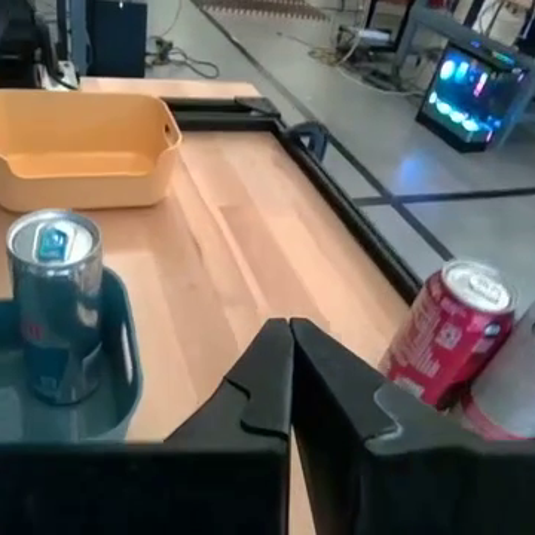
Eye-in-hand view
the silver can at pixel <54, 240> how wide
[cm] Reply in plain English. Answer: To fit around the silver can at pixel <54, 240>, the fingers should spread 4.6cm.
Range to the silver can at pixel <54, 240>, in cm? Reply in plain English. Answer: The estimated depth of the silver can at pixel <54, 240> from the camera is 27.6cm.
